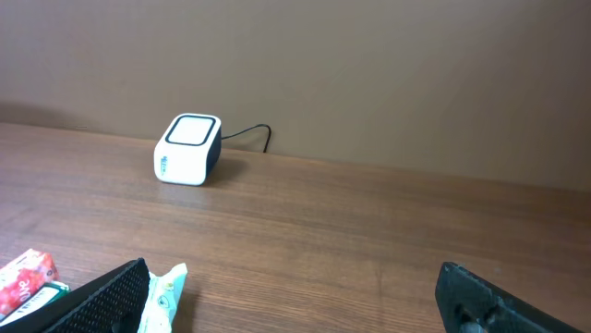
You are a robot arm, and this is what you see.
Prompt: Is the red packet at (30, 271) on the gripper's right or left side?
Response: left

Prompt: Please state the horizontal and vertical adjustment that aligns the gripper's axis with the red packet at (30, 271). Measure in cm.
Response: left by 22.8 centimetres / down by 11.8 centimetres

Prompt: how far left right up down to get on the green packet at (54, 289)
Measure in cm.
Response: left by 20.9 centimetres / down by 13.5 centimetres

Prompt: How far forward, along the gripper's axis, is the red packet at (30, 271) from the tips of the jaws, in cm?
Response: 12.2 centimetres

